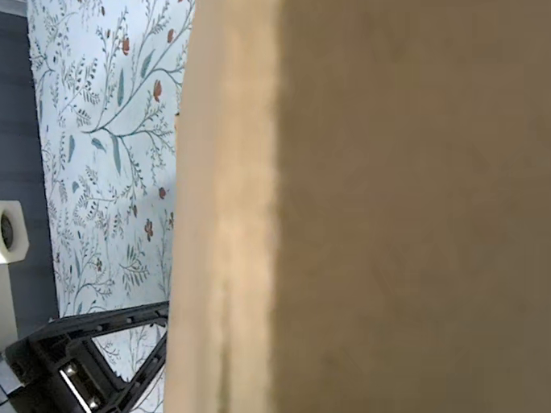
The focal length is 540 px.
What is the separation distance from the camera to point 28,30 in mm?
757

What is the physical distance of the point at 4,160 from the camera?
75.2 centimetres

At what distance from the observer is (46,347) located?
299 millimetres

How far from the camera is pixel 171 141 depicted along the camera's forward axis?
0.444 meters

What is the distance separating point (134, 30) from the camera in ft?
1.619

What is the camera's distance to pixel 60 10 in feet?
2.135

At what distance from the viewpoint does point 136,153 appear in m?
0.496

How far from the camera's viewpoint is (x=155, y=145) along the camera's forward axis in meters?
0.465

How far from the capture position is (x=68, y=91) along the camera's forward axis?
641mm
